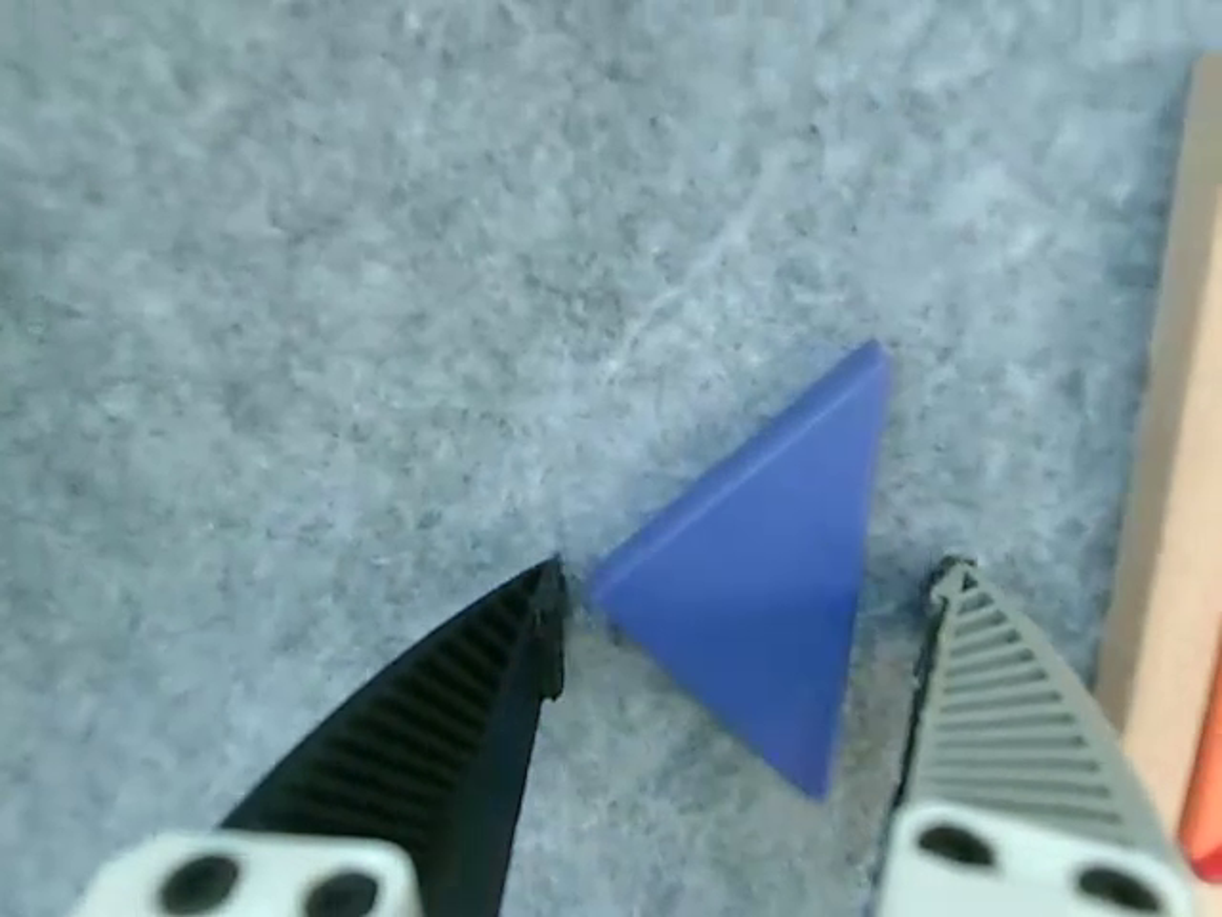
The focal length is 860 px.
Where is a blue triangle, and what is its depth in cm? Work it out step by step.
Location: (736, 587)
Edges: (635, 535), (863, 572)
Apparent size = sqrt((863 - 635)^2 + (572 - 535)^2) = 231 px
Actual size: about 2.9 cm
Distance from the camera = focal length * actual size / apparent size = 860 * 2.9 / 231 = 10.8 cm
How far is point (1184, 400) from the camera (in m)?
0.097
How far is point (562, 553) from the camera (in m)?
0.118
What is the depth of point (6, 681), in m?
0.130
